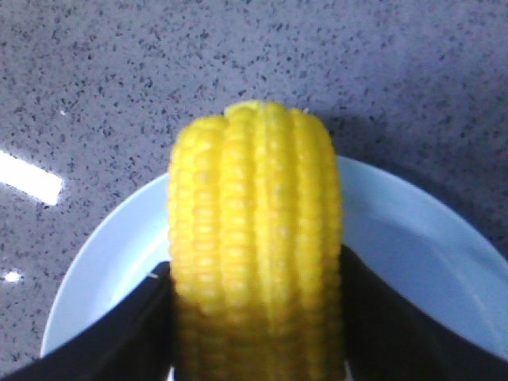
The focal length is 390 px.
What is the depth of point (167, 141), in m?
0.175
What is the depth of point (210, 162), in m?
0.099
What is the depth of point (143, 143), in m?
0.179
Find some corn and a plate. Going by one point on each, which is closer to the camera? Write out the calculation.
Corn: pixel (255, 202), depth ≈ 9.5 cm
Plate: pixel (425, 252), depth ≈ 13.3 cm
Compare the depths: 9.5 < 13.3
Closer: corn
